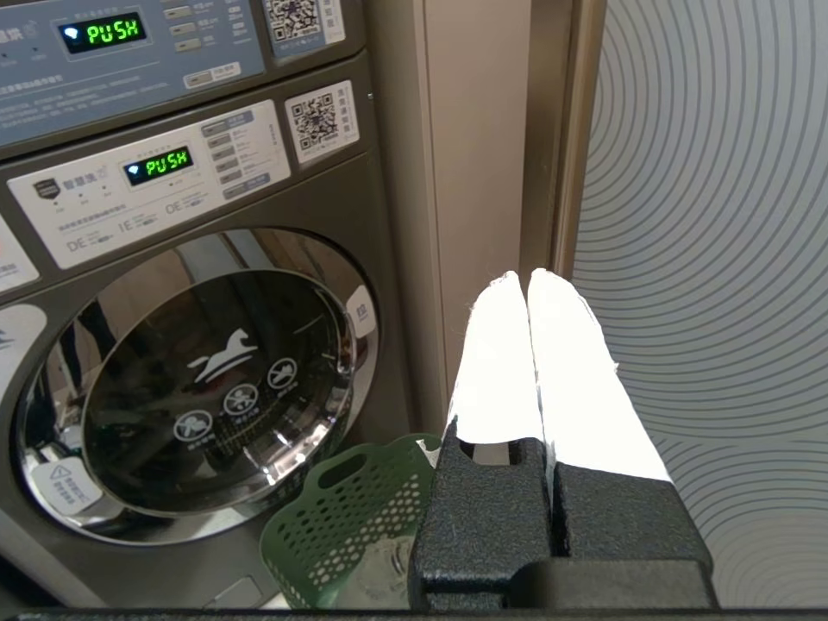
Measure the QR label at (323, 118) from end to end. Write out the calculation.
Physical size ≈ 7.8 cm
Edges: (314, 91), (334, 150)
Size in the image = √((334 − 314)² + (150 − 91)²) = 62 px
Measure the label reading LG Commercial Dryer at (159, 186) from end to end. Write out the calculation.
Physical size ≈ 27.4 cm
Edges: (34, 225), (284, 148)
Size in the image = √((284 − 34)² + (225 − 148)²) = 262 px
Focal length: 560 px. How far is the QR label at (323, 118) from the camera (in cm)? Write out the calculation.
Depth = focal length × physical size ÷ size in the image = 560 × 7.8 ÷ 62 = 70.5 cm
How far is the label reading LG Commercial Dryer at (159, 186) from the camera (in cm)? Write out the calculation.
Depth = focal length × physical size ÷ size in the image = 560 × 27.4 ÷ 262 = 58.6 cm
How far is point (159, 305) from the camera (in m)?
0.69
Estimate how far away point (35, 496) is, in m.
0.69
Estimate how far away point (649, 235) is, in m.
0.55
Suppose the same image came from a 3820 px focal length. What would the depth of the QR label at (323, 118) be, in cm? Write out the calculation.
Depth = focal length × physical size ÷ size in the image = 3820 × 7.8 ÷ 62 = 480.6 cm
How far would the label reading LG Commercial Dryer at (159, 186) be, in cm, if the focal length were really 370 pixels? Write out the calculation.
Depth = focal length × physical size ÷ size in the image = 370 × 27.4 ÷ 262 = 38.7 cm
